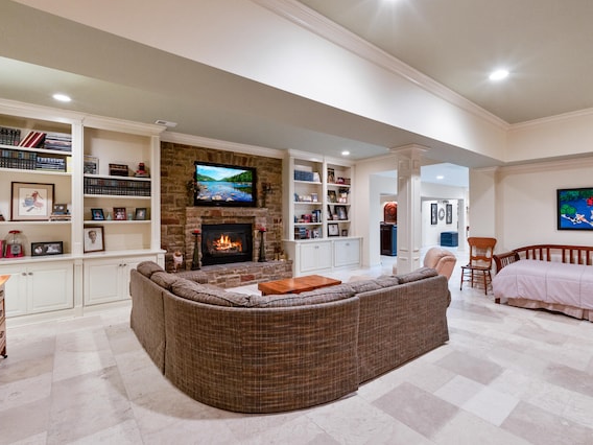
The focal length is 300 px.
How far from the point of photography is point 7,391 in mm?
2347

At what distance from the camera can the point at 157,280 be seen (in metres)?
2.68

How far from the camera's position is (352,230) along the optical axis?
760cm

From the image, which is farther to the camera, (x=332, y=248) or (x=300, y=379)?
(x=332, y=248)

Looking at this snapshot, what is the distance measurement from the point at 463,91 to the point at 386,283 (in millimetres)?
2502

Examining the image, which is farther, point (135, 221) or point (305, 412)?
point (135, 221)

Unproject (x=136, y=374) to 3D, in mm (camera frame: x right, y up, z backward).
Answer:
(-1326, -1263, -2547)

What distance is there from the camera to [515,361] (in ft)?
8.55

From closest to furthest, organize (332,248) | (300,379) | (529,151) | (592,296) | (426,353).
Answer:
1. (300,379)
2. (426,353)
3. (592,296)
4. (529,151)
5. (332,248)

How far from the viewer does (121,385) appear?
2.38 metres

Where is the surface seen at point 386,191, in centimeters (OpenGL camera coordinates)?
(244, 82, -792)

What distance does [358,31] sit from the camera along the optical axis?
7.71 ft

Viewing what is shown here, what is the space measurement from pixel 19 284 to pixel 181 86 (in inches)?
133

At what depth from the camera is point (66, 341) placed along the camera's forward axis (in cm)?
326

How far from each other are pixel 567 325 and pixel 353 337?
10.3 feet

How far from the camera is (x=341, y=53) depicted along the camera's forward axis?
2.43m

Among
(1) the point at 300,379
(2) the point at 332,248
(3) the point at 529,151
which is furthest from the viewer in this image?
(2) the point at 332,248

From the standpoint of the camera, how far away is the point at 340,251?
704cm

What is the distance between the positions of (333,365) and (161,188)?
425cm

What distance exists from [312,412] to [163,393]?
3.70 feet

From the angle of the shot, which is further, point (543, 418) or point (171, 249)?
point (171, 249)

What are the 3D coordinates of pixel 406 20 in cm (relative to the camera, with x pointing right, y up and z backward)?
(82, 149, -217)

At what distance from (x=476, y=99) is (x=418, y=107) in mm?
1116
